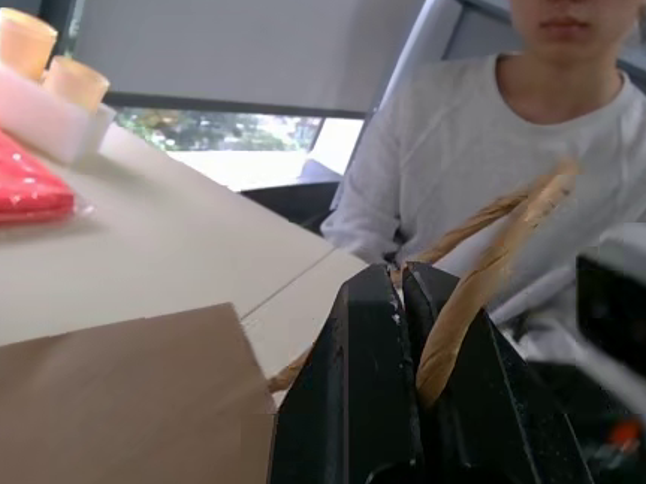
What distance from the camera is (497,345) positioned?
0.224 ft

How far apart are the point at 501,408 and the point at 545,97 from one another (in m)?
0.780

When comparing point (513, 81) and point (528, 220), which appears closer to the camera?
point (528, 220)

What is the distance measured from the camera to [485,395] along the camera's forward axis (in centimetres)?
6.2

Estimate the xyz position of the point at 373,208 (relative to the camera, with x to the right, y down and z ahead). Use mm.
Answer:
(80, -53, 928)

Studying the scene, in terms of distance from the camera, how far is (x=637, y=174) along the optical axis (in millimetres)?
725

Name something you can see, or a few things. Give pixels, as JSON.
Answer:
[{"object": "light grey sweatshirt", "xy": [516, 172]}]

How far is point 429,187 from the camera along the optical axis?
87.8 cm

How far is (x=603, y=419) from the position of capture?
19.3 cm

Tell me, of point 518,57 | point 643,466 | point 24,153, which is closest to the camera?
point 643,466

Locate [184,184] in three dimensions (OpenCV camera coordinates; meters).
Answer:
(-0.166, -0.069, 0.713)

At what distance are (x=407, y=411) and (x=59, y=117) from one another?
0.611 meters

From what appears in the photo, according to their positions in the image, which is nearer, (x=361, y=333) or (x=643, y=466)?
(x=361, y=333)

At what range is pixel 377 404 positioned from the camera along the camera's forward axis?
0.061 m

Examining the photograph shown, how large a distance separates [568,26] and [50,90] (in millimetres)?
570

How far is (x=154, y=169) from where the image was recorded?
71.5 cm

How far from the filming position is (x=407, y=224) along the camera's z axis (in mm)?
929

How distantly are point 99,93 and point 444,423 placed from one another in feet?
2.119
